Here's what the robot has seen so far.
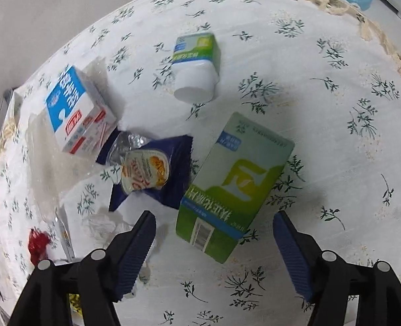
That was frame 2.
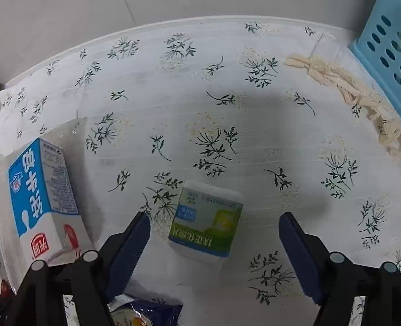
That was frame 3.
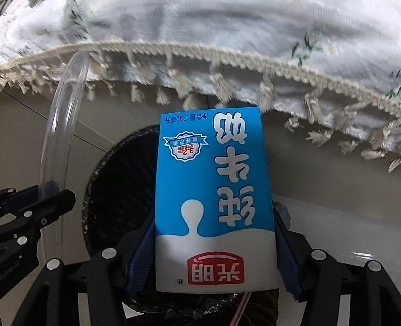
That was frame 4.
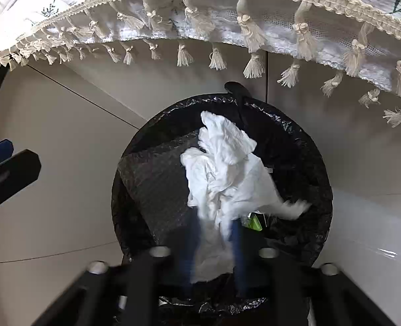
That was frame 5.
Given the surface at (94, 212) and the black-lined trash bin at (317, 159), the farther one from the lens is the surface at (94, 212).
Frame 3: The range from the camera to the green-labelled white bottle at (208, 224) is 0.118 m.
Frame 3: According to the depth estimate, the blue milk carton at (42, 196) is 0.133 m from the camera.
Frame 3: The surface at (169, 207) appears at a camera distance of 0.166 m.
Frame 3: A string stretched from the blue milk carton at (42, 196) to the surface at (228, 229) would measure 0.152 m.
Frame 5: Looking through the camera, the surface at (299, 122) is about 0.250 m away.
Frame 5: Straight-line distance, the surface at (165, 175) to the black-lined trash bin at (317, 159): 0.213 m.
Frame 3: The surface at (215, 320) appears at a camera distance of 0.133 m.
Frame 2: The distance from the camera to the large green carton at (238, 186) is 0.108 m.
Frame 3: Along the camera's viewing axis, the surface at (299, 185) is 0.153 m out.
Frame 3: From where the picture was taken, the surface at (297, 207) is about 0.149 m away.
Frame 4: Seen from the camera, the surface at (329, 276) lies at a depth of 0.057 m.
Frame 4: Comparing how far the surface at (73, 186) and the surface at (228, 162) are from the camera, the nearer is the surface at (228, 162).
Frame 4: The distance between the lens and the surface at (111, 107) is 0.339 m.
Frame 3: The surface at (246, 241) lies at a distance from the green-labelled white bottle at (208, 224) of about 0.050 m.
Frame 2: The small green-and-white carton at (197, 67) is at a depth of 0.166 m.
